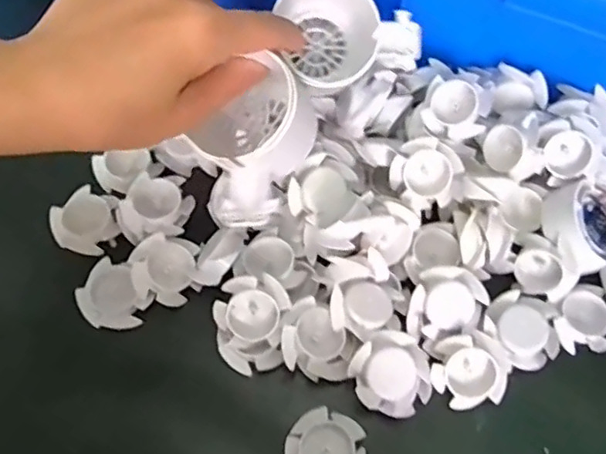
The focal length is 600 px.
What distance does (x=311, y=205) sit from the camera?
342 millimetres

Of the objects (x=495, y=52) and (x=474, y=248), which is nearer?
(x=474, y=248)

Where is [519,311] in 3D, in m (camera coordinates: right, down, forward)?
(0.120, 0.046, 0.326)

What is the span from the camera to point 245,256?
0.34 m

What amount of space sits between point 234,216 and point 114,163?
121 millimetres

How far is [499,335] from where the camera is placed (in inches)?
12.80

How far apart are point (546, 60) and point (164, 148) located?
24.5 centimetres

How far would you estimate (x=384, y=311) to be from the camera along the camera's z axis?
324mm

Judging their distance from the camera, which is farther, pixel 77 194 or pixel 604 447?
pixel 77 194

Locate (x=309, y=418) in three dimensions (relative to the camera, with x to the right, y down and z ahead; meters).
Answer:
(0.004, 0.099, 0.316)

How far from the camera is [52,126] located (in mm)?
244

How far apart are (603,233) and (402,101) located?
0.469 ft

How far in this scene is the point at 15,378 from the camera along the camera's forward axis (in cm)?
33.7

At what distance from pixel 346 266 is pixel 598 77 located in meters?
0.20

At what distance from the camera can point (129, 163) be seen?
386 mm

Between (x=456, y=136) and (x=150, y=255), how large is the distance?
191mm

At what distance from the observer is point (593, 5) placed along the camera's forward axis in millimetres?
305

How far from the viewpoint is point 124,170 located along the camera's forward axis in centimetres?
38.5

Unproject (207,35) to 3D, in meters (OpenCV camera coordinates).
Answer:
(-0.039, -0.079, 0.248)

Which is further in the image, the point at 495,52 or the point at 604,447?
the point at 495,52

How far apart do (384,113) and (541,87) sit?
0.318 ft
